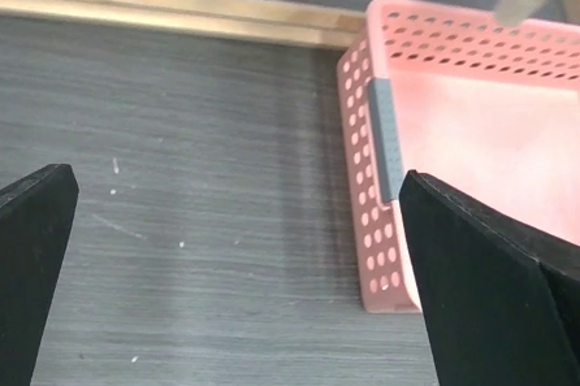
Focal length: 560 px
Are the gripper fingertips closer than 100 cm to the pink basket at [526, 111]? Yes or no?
Yes.
